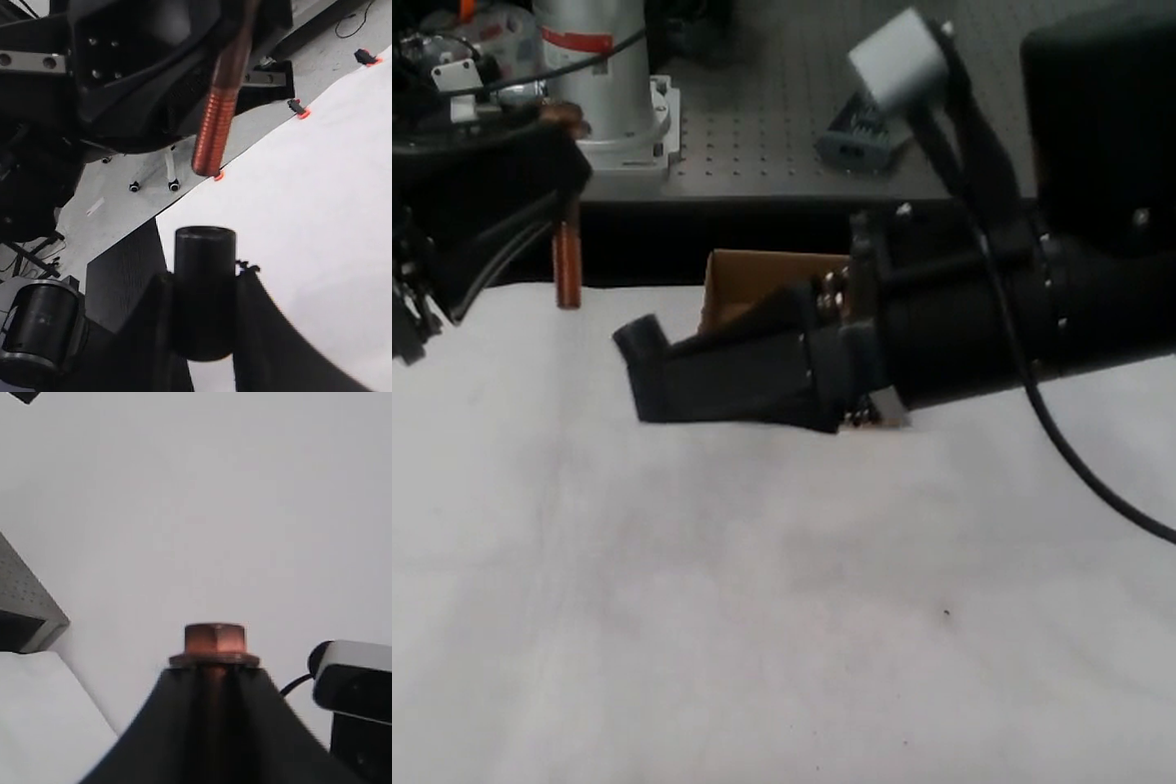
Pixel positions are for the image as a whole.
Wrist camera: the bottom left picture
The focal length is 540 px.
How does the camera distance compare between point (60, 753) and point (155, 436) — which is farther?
point (155, 436)

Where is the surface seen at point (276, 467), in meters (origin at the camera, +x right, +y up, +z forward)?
(0.129, 0.195, 0.868)

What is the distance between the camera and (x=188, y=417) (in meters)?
0.944

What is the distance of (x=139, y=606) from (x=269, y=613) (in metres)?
0.229

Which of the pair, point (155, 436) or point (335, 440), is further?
point (155, 436)

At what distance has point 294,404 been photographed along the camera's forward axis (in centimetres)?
87.2

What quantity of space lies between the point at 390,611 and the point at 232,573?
0.806 ft

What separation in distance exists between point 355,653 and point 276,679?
2.087 feet

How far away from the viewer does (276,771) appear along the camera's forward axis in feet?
0.254

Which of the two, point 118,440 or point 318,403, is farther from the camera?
point 118,440

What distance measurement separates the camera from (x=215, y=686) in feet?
0.358

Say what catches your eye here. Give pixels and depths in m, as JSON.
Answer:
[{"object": "copper bolt", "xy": [215, 641], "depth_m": 0.111}]

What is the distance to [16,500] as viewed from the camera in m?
1.070

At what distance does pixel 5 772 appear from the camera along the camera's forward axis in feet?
2.115

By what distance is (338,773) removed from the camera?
7.7 cm

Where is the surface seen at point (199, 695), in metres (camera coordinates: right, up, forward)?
(0.001, -0.021, 0.108)

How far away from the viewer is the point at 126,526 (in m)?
0.963

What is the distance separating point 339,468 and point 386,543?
0.138m
